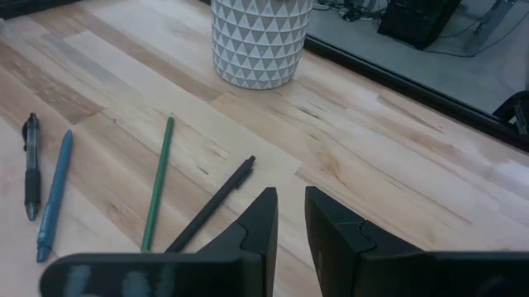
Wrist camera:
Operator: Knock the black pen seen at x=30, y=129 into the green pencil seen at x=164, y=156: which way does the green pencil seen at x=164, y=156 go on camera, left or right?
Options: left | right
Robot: right
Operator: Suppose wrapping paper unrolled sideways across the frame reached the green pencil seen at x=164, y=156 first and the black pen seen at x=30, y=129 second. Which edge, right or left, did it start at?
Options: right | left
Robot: right
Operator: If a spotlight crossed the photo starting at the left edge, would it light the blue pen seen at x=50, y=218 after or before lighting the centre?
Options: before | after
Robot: before
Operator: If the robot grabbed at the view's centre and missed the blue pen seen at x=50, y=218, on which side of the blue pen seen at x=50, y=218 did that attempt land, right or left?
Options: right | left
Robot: right
